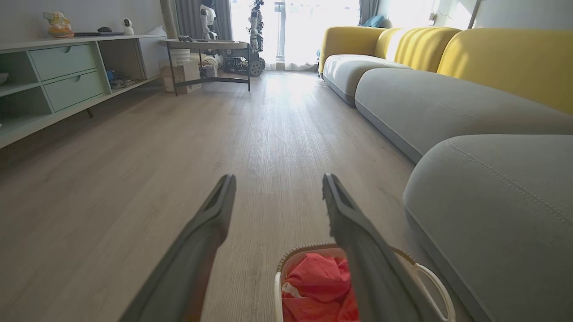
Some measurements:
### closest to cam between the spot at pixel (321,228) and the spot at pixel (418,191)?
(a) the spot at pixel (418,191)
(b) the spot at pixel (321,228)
(a)

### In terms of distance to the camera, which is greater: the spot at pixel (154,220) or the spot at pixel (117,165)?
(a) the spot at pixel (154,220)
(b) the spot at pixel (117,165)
(b)

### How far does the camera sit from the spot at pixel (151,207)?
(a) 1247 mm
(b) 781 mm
(b)

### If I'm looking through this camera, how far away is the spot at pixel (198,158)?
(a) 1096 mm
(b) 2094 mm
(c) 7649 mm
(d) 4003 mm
(a)

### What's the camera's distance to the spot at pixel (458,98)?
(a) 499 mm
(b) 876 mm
(b)

